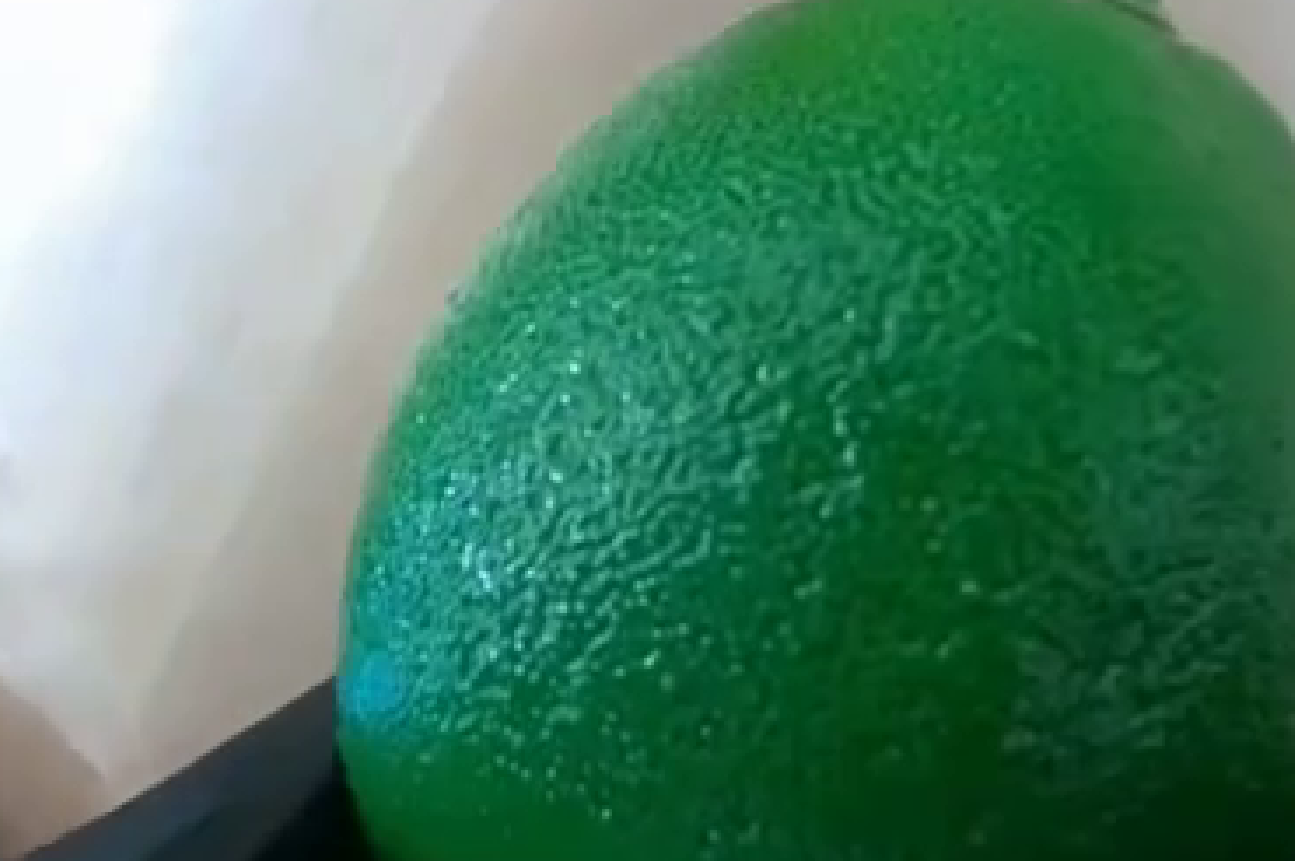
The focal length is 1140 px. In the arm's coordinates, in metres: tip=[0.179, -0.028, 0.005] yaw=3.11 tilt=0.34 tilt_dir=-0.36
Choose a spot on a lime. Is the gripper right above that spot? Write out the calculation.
Lime: pixel (873, 537)
Spot straight below the gripper: (783, 673)
Gap right in the picture ≈ 0.015 m
Gap up in the picture ≈ 0.027 m
Picture right, in the arm's axes = (cos(yaw), sin(yaw)) = (cos(3.11), sin(3.11)) = (-1.000, 0.032)
Picture up, in the arm's axes = (-sin(yaw), cos(yaw)) = (-0.032, -1.000)
Move = gap right × picture right + gap up × picture up = 0.015 × (-1.000, 0.032) + 0.027 × (-0.032, -1.000) = (-0.016, -0.027) m
New position = tip + move = (0.179, -0.028) + (-0.016, -0.027) = (0.163, -0.055) m
Distance to move = √((-0.016)² + (-0.027)²) = 0.031 m
Lined up (within 0.02 m)? 0.031 ≥ 0.02, so no
